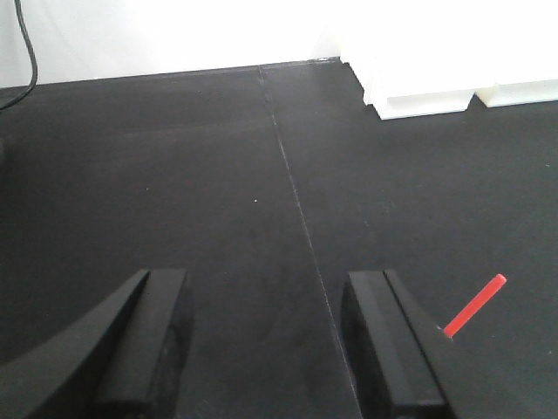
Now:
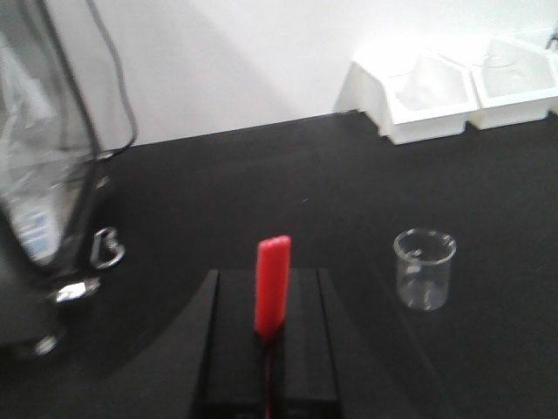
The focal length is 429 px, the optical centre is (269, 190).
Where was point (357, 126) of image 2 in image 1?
[336, 83]
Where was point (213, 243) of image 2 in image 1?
[121, 264]
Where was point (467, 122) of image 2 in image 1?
[474, 96]
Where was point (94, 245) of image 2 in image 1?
out of view
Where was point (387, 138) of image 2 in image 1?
[373, 108]
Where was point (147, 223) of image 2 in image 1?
[36, 218]
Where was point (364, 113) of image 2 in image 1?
[348, 64]
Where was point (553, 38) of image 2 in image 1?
out of view
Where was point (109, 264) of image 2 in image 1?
out of view
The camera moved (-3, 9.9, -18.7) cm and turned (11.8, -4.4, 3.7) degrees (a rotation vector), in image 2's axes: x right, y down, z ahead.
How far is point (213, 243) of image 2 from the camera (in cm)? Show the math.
Match in image 1: (121, 264)
Lens distortion: small
Corrected for the turn = (121, 264) rotated by (-11.8, 4.4, -3.7) degrees = (157, 366)
Disparity in y = 366 − 243 = 123 px
Pixels from centre = 366 − 190 = 176 px
Depth = (focal length × move down − pixels from centre × move ahead) ÷ disparity = (429 × 9.9 − 176 × (-18.7)) ÷ 123 = (4247.1 − (-3291.2)) ÷ 123 = 7538.3 ÷ 123 = 61.3 cm
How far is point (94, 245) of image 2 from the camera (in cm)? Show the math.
Match in image 1: out of view, so can't triangulate
Depth ≈ 63.5 cm
